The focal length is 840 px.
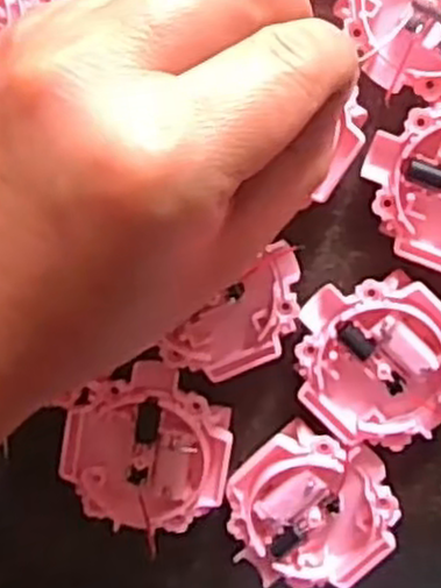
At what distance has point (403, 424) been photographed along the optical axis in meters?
0.264

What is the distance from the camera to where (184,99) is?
16.6 cm

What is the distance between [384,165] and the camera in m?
0.245

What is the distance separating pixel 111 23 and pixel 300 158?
0.061 metres

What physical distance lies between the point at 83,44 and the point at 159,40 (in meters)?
0.015

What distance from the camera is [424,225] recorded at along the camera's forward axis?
0.248 metres

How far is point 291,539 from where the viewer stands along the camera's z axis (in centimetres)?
27.6

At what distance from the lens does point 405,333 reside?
25.3 cm

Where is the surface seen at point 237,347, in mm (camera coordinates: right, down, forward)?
(6, 16, 271)

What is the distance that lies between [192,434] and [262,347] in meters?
0.036

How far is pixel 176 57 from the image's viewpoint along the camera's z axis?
0.170 m

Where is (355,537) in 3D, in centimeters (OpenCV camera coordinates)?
(4.4, 7.8, 28.0)

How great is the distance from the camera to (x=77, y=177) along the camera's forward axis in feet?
0.540

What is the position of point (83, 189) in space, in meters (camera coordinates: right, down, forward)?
(-0.026, -0.021, 0.164)

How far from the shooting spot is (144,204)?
16.2cm

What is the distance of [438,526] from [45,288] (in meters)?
0.172

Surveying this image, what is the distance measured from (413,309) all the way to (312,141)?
0.073 meters
